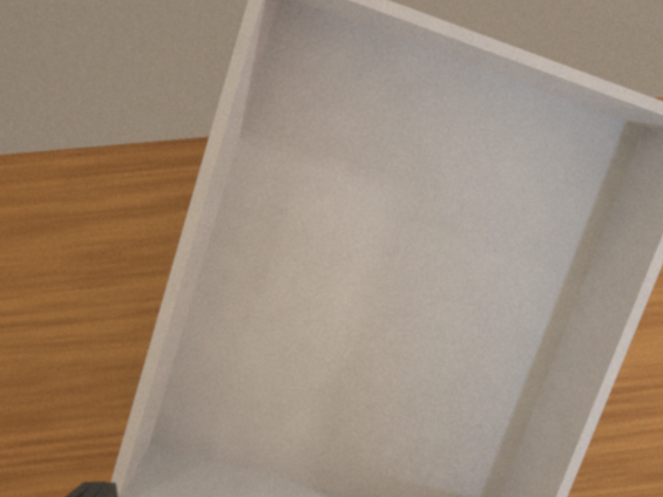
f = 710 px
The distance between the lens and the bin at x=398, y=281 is 0.31m.
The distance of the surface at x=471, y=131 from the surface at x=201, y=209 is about 0.12m.
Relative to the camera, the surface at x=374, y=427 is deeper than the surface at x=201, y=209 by 0.07m.
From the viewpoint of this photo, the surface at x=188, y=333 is 0.31m away.
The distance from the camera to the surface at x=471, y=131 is 0.30m.
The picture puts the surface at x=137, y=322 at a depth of 0.32m.
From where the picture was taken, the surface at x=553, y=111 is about 0.30m away.
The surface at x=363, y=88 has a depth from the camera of 0.29m.
